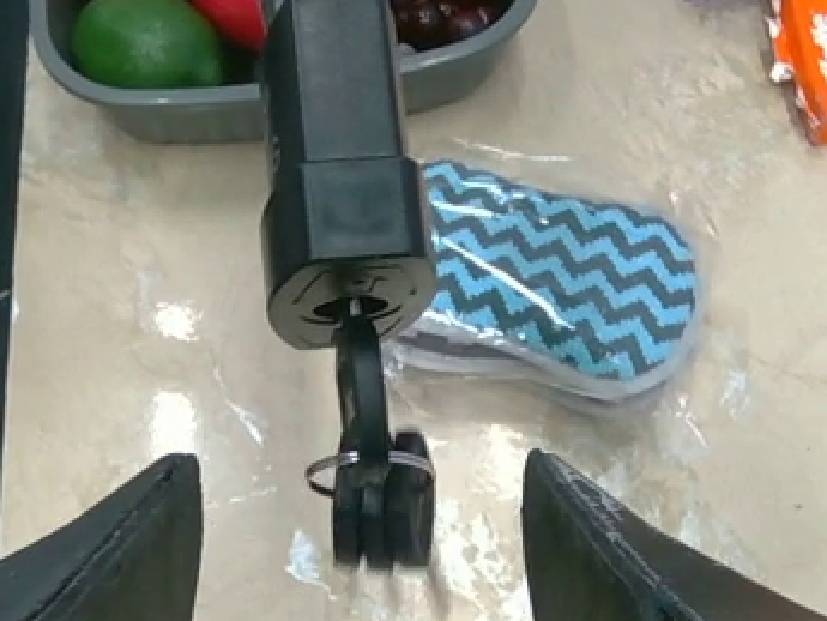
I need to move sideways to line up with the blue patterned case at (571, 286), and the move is 9 cm right.
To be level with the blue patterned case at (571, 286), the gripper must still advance 19 cm.
